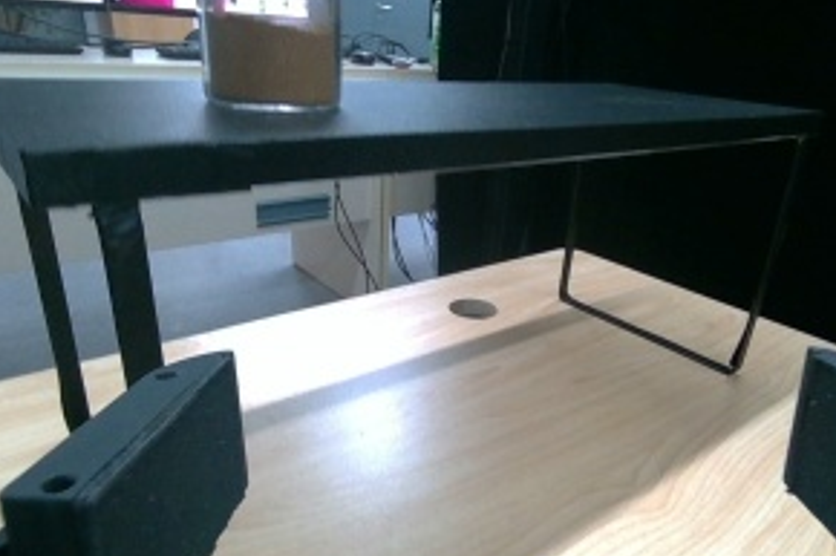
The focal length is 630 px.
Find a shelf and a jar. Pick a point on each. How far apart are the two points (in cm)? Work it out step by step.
Shelf: pixel (384, 131), depth ≈ 22.5 cm
Jar: pixel (269, 50), depth ≈ 24.9 cm
Difference in the image plane ≈ 6.3 cm
Depth difference = 24.9 - 22.5 = 2.4 cm
Distance = √(difference in the image plane² + depth difference²) = √(6.3² + 2.4²) = 6.7 cm
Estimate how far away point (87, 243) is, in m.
1.50
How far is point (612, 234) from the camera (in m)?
1.67
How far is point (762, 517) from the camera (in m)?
0.40
